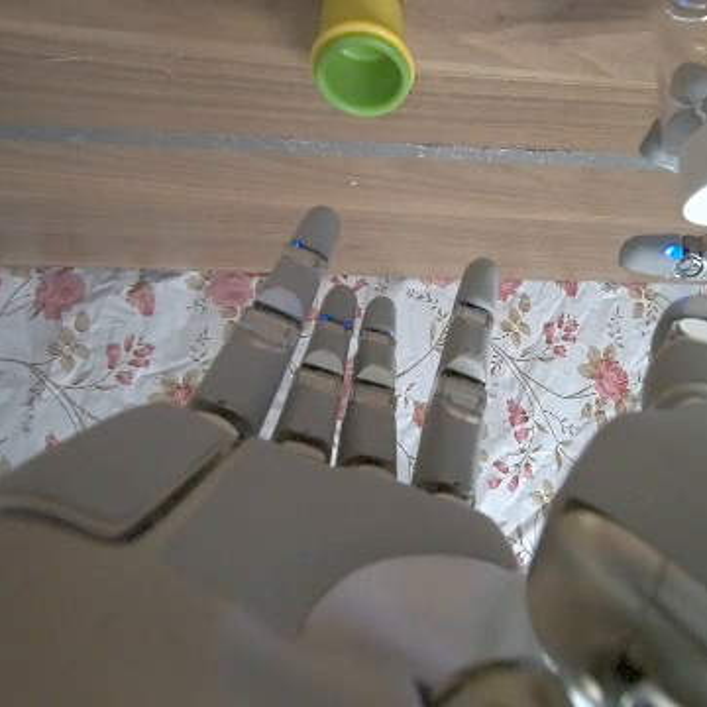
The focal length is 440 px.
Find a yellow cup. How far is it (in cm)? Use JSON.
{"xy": [360, 55], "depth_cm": 23.0}
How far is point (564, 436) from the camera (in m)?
0.612
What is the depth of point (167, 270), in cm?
55.2
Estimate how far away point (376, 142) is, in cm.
33.5
